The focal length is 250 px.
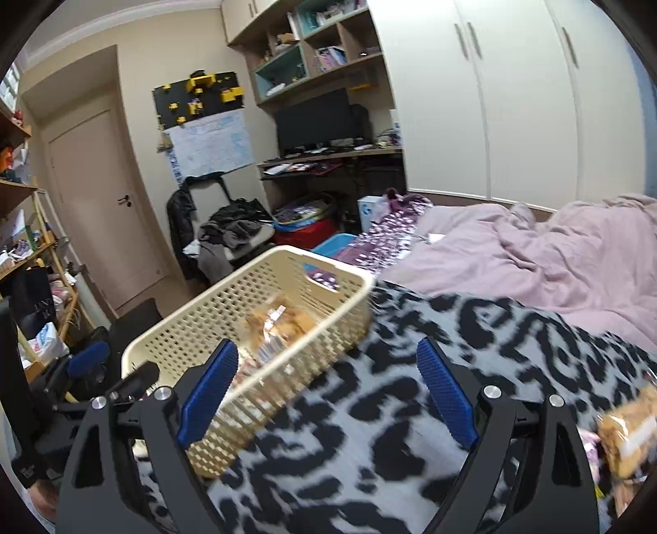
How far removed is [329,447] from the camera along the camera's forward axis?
0.524ft

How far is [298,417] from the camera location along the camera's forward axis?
0.19 meters

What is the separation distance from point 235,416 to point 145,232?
281.4cm

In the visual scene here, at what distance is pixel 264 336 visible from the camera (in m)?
0.28

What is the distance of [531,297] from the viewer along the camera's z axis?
40.6 cm

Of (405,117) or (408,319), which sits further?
(405,117)

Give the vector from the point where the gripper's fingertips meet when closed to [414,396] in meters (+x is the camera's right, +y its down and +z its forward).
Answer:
(0.070, 0.066, 0.051)

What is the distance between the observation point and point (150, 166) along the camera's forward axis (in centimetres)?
148.0

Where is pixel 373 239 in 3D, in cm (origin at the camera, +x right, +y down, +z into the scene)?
(19.1, -13.2, 104.0)

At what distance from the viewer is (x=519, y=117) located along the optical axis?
0.67 metres

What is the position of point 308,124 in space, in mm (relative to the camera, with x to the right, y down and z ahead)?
(-152, -1147, 1731)

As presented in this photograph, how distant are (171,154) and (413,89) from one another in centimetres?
177.5

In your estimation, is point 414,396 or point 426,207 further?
point 426,207

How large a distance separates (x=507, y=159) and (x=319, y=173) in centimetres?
106.0

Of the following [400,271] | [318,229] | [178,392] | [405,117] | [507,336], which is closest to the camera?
[178,392]

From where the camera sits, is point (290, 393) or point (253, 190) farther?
point (253, 190)

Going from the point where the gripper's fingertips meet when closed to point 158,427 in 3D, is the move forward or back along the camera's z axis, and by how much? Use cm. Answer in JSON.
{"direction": "back", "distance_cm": 7.9}

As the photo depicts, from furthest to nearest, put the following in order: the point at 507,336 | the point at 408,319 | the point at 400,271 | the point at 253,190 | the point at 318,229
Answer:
the point at 253,190
the point at 318,229
the point at 400,271
the point at 408,319
the point at 507,336

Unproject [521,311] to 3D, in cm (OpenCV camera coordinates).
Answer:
(21.7, 4.6, 21.9)

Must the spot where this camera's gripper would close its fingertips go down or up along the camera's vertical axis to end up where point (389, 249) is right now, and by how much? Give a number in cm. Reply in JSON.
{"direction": "up", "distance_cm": 11.8}

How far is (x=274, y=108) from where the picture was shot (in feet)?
6.83

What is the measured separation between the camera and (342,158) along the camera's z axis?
1.59m

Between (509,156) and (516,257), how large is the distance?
1.996 feet

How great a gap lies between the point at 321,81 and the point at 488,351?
82.02 inches

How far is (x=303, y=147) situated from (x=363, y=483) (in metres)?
2.34

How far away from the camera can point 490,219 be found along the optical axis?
2.511ft

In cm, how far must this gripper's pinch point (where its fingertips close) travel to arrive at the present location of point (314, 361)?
10.3
